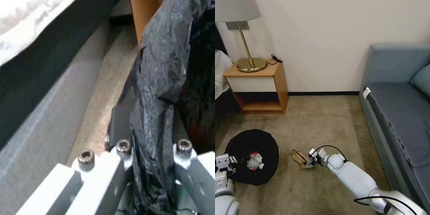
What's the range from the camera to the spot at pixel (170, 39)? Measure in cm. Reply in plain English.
I'd estimate 10.7 centimeters.
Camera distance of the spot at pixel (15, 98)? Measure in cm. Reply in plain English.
Roughly 44.3 centimeters from the viewpoint.
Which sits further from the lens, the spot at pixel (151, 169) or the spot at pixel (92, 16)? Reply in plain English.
Farther: the spot at pixel (92, 16)
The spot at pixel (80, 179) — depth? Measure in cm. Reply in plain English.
It's 8.9 centimeters away.
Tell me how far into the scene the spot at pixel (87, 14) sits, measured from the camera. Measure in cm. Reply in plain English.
65.2 centimeters or so.
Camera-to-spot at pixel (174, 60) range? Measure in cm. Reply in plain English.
The depth is 10.3 centimeters.
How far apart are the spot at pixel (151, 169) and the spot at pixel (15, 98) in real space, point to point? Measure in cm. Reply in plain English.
My estimate is 42.2 centimeters.
